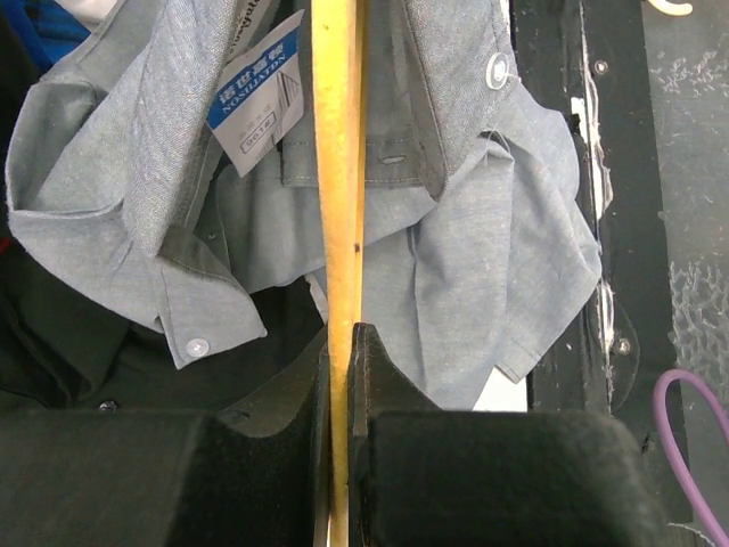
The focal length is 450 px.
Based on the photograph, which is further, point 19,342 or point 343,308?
point 19,342

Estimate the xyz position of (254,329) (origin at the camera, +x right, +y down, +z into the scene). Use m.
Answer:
(-0.055, 0.024, 0.213)

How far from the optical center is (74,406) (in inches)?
10.68

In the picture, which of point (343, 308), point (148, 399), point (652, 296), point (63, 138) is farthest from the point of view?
point (652, 296)

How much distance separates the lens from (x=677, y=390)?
35.2 centimetres

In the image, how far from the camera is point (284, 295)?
312 millimetres

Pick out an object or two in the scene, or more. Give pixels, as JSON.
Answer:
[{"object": "yellow hanger", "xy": [338, 170]}]

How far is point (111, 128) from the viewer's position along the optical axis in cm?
16.8

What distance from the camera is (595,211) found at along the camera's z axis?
366 mm

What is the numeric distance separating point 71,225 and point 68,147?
3.0 cm

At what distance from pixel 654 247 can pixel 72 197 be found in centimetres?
40.3

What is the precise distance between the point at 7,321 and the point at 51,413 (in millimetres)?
269

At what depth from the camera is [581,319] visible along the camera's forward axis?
1.156ft

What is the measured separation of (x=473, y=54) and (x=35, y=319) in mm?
265

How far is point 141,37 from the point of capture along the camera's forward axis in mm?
266

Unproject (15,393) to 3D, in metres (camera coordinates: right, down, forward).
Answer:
(-0.188, 0.061, 0.235)

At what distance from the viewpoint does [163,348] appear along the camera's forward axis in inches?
11.09

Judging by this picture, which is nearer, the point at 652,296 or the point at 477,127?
the point at 477,127
